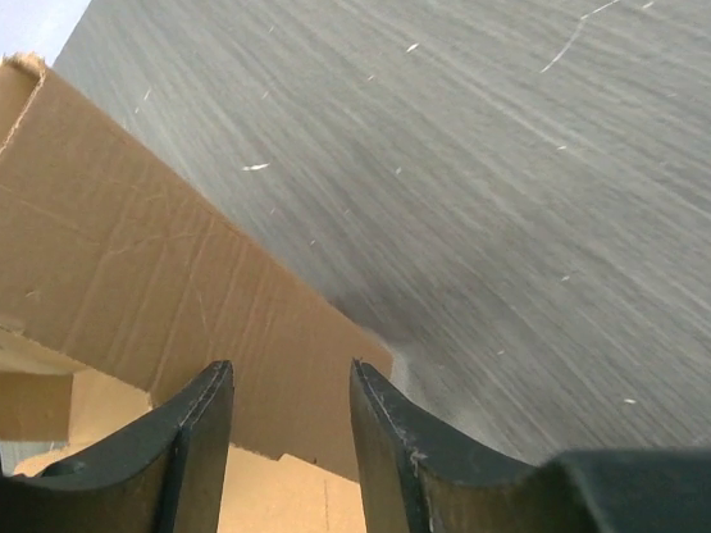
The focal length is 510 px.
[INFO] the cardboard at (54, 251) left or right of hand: left
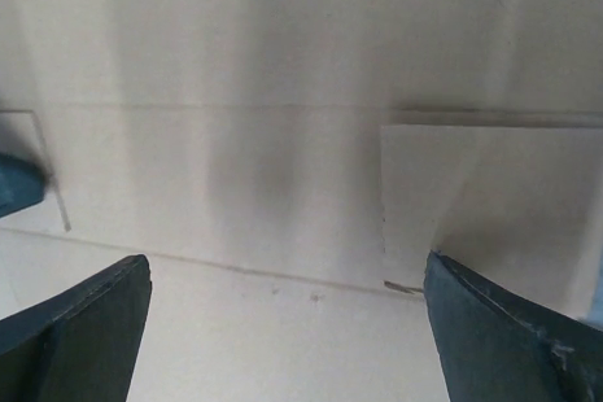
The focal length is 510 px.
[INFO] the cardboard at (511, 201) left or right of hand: right
